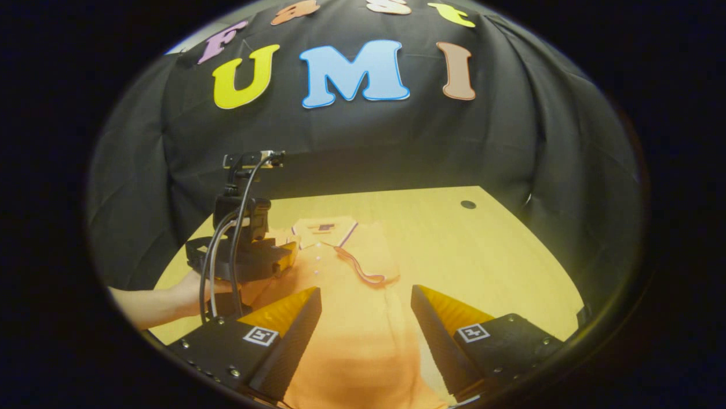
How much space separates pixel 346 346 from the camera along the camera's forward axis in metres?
0.197

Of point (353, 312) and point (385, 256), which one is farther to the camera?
point (385, 256)

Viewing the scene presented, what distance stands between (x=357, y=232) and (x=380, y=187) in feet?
0.868

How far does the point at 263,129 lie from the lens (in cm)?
53.1

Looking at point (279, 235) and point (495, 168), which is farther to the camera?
point (495, 168)

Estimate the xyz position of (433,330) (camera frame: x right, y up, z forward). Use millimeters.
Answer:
(44, -89, 84)

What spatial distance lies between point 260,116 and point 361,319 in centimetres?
71.3

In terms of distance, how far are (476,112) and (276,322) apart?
0.786m

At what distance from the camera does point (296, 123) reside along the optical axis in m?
0.532

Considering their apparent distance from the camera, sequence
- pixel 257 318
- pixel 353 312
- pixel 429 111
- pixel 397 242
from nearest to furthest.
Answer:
pixel 257 318, pixel 353 312, pixel 397 242, pixel 429 111

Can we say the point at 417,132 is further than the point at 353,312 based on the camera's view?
Yes

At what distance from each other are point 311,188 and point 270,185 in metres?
0.163

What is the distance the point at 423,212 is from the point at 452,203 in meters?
0.123

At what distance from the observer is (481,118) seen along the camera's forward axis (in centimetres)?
51.3

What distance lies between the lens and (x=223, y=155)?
0.555m

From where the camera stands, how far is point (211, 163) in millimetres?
562

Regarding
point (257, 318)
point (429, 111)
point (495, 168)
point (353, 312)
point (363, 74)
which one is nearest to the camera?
point (257, 318)

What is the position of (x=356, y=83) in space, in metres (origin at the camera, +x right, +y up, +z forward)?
(-0.023, 0.440, 0.471)

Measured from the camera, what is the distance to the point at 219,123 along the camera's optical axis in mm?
491

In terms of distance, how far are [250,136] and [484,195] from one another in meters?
0.888

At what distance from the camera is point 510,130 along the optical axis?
0.511m

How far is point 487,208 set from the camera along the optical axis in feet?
1.633

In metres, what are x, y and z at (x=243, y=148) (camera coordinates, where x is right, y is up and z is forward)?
(-0.445, 0.241, 0.554)
